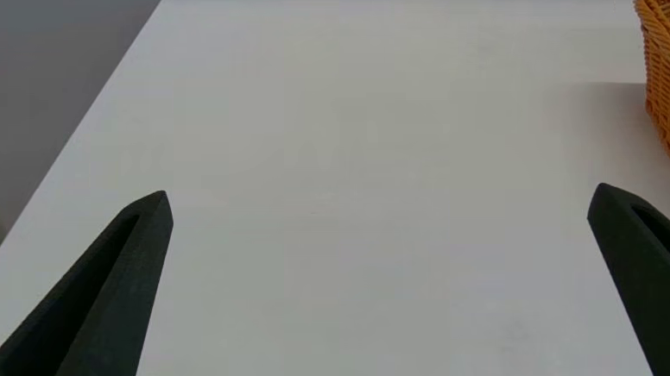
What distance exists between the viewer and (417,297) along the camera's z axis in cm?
34.8

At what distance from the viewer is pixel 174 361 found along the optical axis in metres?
0.312

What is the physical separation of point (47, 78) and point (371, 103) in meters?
0.517

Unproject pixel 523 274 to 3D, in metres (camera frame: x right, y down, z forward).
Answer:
(0.125, 0.058, 0.362)

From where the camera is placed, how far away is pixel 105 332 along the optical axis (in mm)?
84

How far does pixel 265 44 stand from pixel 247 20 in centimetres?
6.1

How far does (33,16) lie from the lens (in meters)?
0.733

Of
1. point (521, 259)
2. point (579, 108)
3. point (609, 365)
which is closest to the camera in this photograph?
point (609, 365)

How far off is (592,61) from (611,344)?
357mm

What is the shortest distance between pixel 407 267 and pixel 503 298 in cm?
6.4

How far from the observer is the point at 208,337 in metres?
0.326

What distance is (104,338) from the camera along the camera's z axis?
0.083 m

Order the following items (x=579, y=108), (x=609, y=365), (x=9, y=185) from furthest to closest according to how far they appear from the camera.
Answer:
(x=9, y=185) → (x=579, y=108) → (x=609, y=365)

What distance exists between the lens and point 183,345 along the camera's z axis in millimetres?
322

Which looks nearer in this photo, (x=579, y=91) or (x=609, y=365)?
(x=609, y=365)

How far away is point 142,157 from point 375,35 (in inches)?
11.57

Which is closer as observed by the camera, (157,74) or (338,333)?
(338,333)

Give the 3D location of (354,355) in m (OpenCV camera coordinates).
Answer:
(0.011, 0.097, 0.316)

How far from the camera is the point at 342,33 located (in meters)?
0.622

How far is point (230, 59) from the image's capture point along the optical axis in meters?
0.578

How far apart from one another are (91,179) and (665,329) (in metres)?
0.421

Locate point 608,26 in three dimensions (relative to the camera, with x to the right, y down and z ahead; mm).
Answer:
(314, -185, 643)

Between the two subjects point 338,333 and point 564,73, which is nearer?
point 338,333
